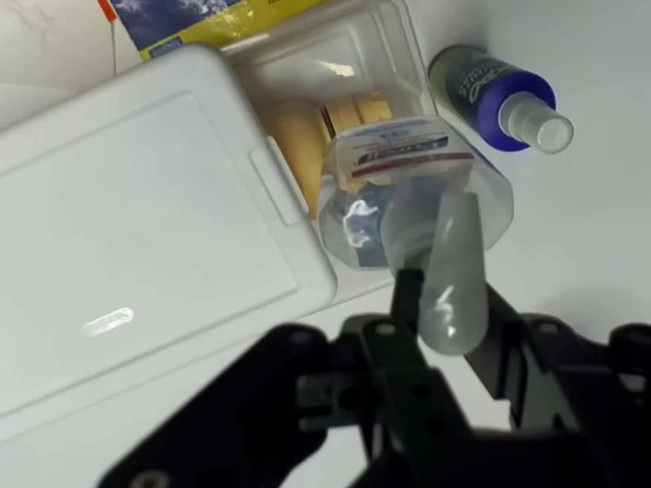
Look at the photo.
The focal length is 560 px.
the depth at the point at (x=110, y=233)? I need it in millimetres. 374 millimetres
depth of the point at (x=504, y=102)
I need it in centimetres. 34.5 centimetres
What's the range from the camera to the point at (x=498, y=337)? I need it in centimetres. 14.7 centimetres
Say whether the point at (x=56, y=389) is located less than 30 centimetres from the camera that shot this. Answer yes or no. No
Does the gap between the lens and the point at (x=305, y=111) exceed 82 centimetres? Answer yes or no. No
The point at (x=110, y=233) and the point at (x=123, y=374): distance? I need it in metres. 0.113 metres
